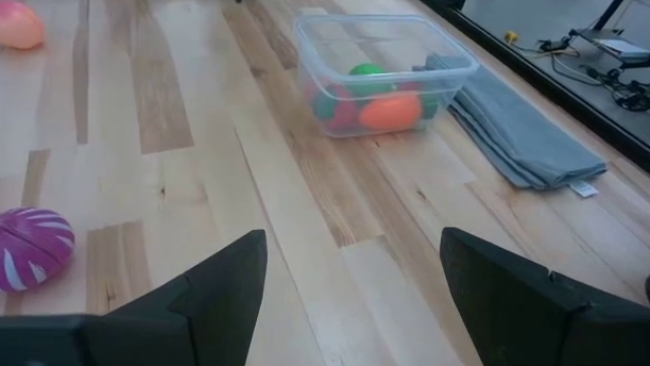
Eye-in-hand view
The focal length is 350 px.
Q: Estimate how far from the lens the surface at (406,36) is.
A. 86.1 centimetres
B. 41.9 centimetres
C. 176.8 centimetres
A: B
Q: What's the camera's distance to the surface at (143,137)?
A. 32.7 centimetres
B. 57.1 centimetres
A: A
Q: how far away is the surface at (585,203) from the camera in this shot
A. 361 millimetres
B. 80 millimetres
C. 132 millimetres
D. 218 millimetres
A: A
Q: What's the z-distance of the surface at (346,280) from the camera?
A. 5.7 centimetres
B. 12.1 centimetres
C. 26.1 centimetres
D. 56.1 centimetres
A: C
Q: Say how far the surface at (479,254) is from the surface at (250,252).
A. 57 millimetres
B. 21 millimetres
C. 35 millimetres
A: A
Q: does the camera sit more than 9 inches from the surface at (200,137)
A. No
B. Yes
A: B
